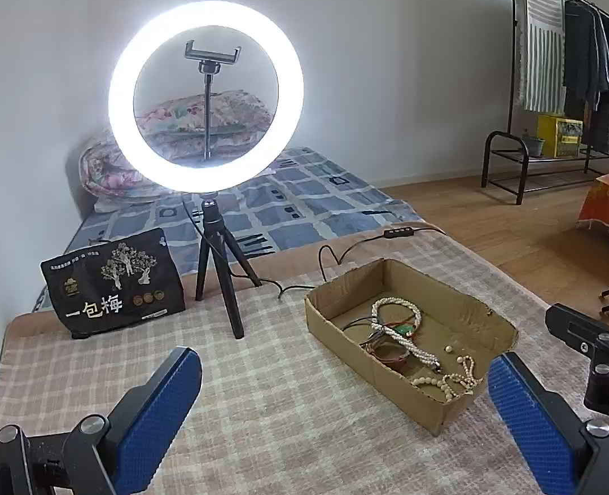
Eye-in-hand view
The distance between the lens and the tripod at (222,286) is 0.51 metres.
Relative to the camera, the black snack bag at (112,286) sits at a depth of 0.51 metres.
Checking the point at (202,179) against the point at (563,245), the farther from the camera turns out to be the point at (563,245).
The camera sees the shallow cardboard box at (476,318) at a depth of 0.43 metres.
Out of the point at (281,188) and the point at (564,106), closest to the camera is the point at (281,188).
